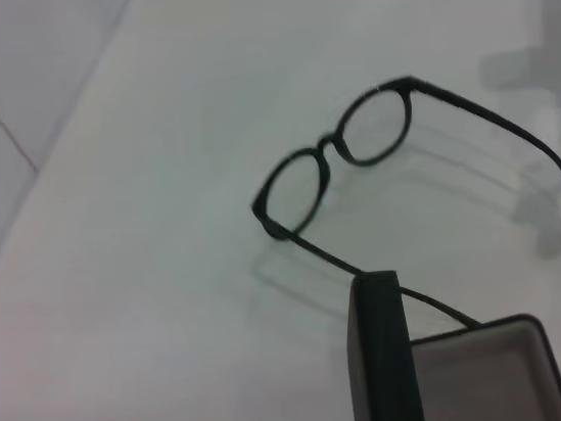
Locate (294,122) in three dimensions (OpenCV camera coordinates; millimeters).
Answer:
(12, -73, 512)

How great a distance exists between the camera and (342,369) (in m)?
0.343

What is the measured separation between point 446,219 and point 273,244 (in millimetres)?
113

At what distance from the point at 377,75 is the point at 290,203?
0.153m

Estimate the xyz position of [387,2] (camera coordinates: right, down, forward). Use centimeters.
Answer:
(10.2, -19.9, 60.3)

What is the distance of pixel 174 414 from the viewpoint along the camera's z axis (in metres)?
0.355

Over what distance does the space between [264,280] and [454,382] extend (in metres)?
0.138

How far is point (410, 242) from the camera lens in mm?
390

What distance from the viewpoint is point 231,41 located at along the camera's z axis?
0.642m

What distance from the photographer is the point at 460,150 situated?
43.4 centimetres

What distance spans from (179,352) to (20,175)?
253mm

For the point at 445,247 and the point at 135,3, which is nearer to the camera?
the point at 445,247

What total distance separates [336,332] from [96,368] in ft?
0.511

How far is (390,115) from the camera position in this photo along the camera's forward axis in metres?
0.482

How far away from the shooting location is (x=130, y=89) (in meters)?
0.633

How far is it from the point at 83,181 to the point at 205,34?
226 millimetres

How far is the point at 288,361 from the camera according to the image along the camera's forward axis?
0.356 metres

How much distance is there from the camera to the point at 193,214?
470 millimetres

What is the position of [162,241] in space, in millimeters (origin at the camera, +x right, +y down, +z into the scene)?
(-87, 23, 458)

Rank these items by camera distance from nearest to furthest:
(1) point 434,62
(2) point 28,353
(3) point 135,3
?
(2) point 28,353, (1) point 434,62, (3) point 135,3

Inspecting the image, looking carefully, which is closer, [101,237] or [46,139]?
[101,237]

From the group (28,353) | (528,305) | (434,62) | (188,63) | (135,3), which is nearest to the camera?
(528,305)

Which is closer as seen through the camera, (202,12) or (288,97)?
(288,97)
